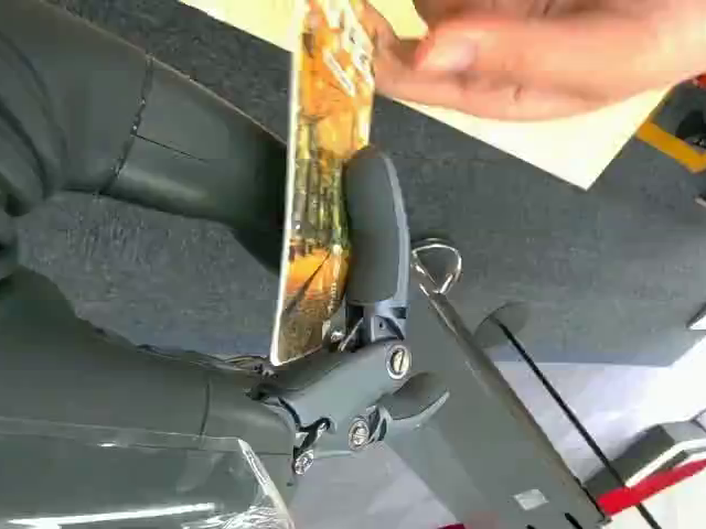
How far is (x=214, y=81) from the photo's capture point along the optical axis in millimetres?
1033

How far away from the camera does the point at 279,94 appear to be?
1108mm

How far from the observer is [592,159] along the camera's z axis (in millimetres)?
482

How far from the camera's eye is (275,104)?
111.6cm
